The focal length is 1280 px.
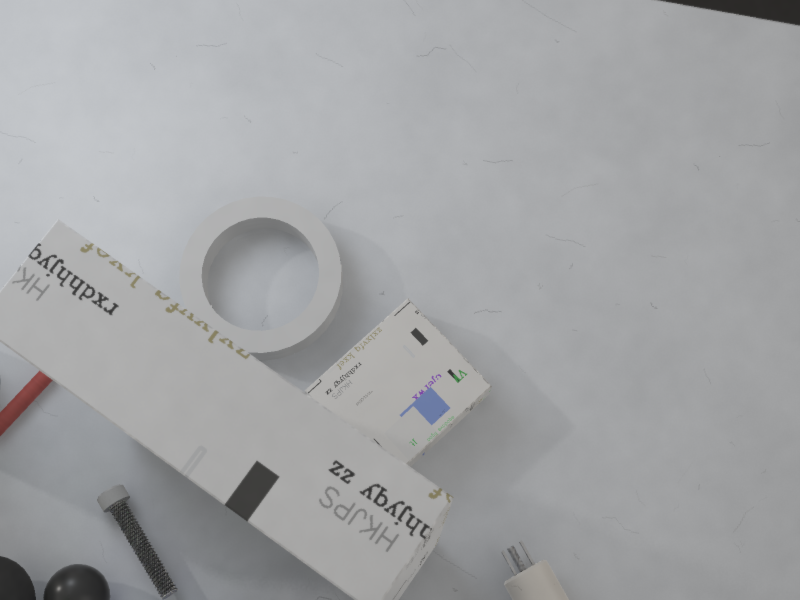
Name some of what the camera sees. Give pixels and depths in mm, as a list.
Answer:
- box (402,385): 803 mm
- bolt (136,538): 797 mm

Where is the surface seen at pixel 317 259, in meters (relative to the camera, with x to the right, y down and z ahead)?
(-0.053, -0.026, 0.831)

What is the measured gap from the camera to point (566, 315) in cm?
84.5

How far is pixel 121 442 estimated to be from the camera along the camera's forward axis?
827mm

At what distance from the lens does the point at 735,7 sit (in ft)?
6.28

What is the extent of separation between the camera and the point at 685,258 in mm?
854

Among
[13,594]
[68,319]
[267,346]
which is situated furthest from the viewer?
[267,346]

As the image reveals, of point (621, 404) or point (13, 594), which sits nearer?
point (13, 594)

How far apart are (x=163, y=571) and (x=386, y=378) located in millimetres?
183

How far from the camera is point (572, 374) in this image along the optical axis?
0.83 metres

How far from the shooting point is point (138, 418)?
1.720 ft

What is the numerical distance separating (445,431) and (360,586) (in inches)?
12.06

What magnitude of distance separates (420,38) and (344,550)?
47.8cm

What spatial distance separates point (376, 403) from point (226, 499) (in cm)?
29.0

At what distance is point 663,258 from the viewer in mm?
854

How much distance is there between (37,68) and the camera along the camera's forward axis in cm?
89.1

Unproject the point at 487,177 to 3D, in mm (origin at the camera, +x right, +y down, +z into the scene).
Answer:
(59, -83, 869)

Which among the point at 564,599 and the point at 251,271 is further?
the point at 251,271
